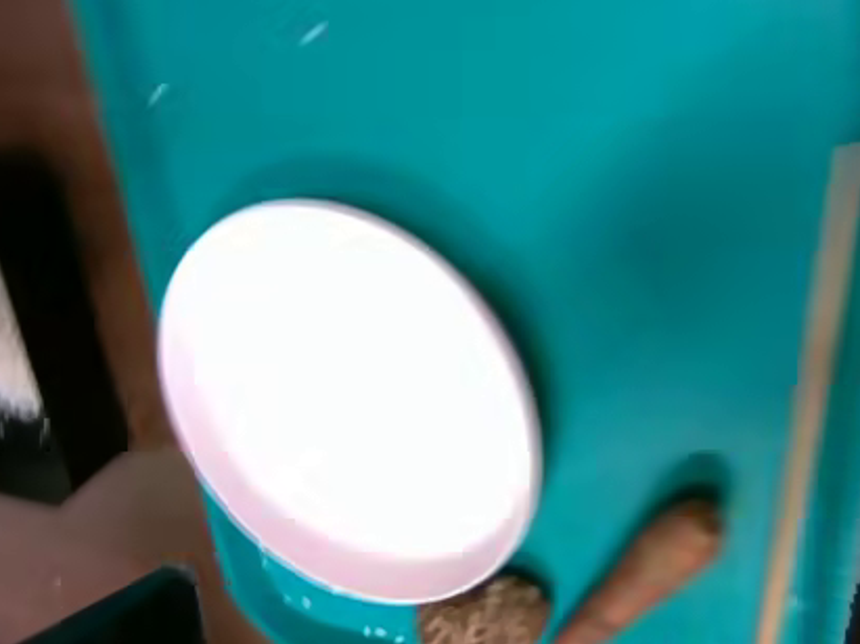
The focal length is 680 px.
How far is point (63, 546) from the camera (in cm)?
44.6
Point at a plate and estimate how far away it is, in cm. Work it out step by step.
Position in the image: (352, 402)
Endpoints: (193, 244), (508, 559)
Apparent span = √((508 - 193)² + (559 - 244)²) = 445 px
Actual span ≈ 18.8 cm
Depth = focal length × actual span / apparent span = 680 × 18.8 / 445 = 28.7 cm
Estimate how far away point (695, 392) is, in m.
0.251
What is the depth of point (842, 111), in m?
0.203
